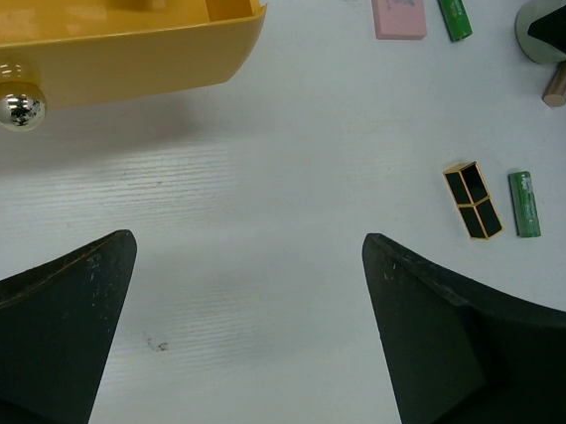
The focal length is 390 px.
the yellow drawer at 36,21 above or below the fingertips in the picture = above
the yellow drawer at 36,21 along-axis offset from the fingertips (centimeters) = 12.0
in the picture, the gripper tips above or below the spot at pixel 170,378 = above
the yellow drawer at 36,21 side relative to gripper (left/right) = left
